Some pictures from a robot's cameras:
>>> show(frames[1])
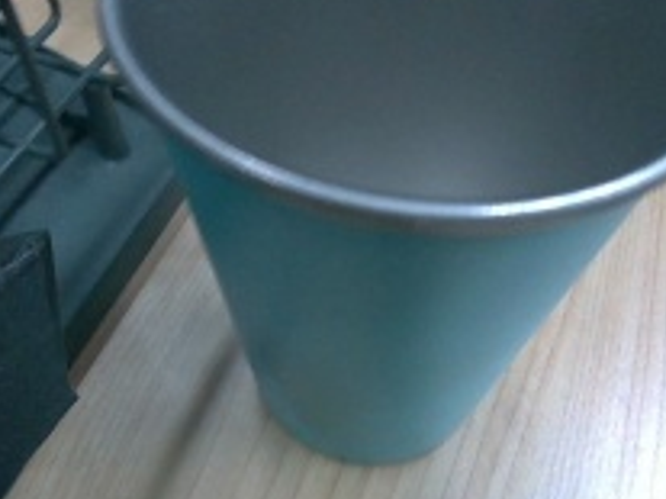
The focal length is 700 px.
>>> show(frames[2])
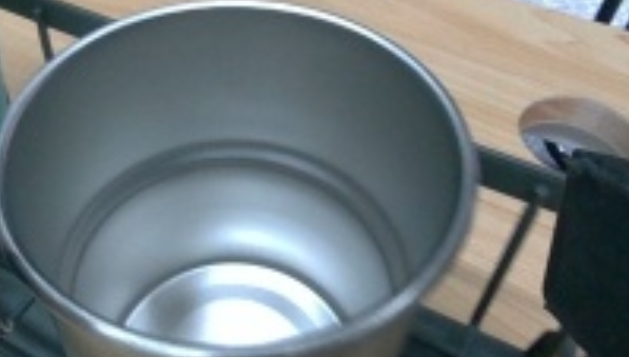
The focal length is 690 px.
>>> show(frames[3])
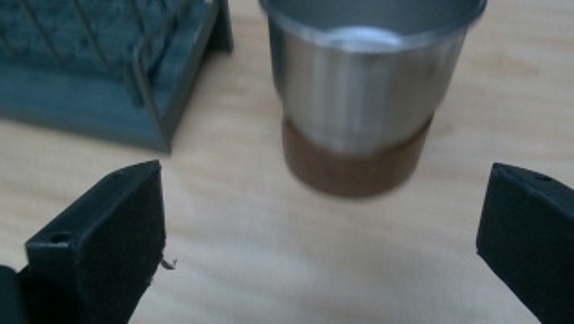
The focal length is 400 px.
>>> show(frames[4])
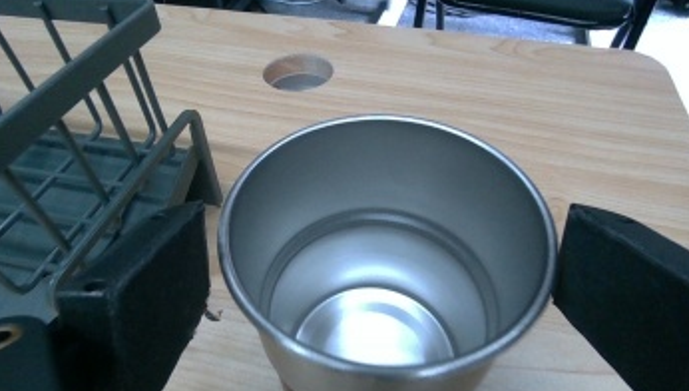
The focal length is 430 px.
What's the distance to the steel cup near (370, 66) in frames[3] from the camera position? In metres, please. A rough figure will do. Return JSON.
{"answer_m": 0.12}

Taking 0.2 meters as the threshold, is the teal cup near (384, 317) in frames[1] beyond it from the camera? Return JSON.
{"answer": false}

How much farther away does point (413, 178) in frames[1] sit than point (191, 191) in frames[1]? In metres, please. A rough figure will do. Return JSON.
{"answer_m": 0.07}

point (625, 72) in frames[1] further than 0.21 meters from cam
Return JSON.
{"answer": false}

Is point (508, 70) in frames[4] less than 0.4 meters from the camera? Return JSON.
{"answer": true}

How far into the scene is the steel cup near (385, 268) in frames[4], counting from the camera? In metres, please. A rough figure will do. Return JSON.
{"answer_m": 0.15}

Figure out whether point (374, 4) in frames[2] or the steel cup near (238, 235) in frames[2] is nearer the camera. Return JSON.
{"answer": "steel cup near (238, 235) in frames[2]"}

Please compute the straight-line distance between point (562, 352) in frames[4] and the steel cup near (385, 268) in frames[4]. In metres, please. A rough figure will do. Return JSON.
{"answer_m": 0.08}

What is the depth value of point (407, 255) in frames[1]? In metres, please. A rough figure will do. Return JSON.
{"answer_m": 0.08}

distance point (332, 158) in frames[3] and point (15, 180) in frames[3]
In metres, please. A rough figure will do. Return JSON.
{"answer_m": 0.16}

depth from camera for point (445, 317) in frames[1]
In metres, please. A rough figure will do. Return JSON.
{"answer_m": 0.09}

